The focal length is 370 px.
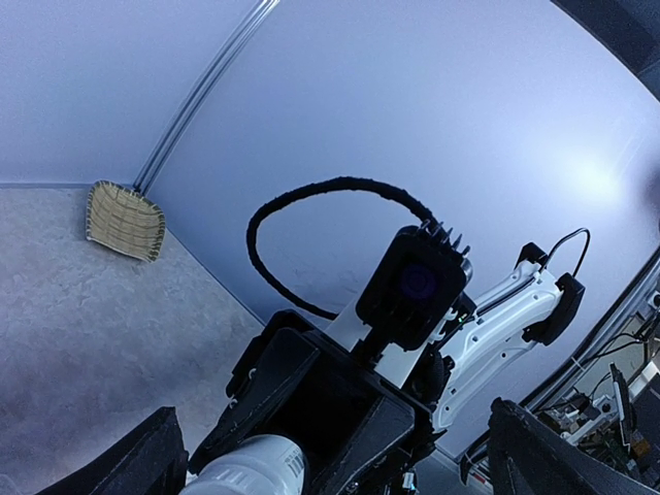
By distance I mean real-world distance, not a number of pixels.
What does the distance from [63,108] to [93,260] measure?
28.0 centimetres

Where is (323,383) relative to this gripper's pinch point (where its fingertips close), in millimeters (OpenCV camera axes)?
(-5, 14, 72)

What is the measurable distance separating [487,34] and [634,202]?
462mm

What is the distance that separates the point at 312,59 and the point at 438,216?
420 mm

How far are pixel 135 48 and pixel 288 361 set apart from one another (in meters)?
0.658

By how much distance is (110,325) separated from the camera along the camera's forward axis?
43.0 centimetres

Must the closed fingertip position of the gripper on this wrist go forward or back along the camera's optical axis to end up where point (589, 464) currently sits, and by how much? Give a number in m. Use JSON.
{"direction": "back", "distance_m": 0.041}

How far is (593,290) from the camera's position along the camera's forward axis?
2.008ft

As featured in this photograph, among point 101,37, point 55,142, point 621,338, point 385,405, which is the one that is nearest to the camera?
point 385,405

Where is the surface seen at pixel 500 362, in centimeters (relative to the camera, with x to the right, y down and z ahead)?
(21.3, 14.4, 41.0)

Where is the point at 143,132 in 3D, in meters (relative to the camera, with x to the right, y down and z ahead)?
(-0.423, -0.261, 0.722)

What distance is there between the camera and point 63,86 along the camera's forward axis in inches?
17.95

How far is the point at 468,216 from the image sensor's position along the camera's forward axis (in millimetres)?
665

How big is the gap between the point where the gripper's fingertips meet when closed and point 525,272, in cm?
35.8

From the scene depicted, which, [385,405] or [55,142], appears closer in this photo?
[385,405]

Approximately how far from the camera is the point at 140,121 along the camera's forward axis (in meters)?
0.687

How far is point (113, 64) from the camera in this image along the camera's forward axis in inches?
20.39

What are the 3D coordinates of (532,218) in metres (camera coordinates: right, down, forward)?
(0.391, -0.058, 0.633)

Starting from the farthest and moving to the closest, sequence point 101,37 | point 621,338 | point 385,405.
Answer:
point 621,338 > point 101,37 > point 385,405

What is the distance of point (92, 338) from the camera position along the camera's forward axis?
38.6cm

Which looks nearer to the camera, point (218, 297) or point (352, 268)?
point (218, 297)

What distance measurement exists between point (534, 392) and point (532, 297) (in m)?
0.459

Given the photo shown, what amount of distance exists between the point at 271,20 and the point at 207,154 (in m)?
0.348

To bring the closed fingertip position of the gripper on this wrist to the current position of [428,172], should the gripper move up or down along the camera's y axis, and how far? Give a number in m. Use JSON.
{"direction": "up", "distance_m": 0.196}

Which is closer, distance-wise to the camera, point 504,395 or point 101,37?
point 101,37

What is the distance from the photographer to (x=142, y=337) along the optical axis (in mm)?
457

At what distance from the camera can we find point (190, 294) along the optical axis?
62.0 centimetres
